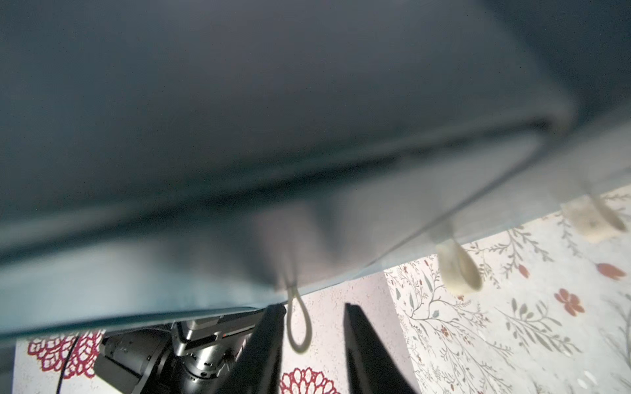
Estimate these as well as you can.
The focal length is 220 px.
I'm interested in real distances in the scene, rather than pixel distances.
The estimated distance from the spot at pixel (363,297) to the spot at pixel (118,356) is 21.3 inches.
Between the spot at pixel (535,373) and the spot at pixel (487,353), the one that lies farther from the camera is the spot at pixel (487,353).
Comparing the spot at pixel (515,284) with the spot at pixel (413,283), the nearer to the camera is the spot at pixel (515,284).
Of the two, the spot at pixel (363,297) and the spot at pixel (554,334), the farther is the spot at pixel (363,297).
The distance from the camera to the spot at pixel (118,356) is 8.6 inches.
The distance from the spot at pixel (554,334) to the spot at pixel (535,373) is 2.2 inches.
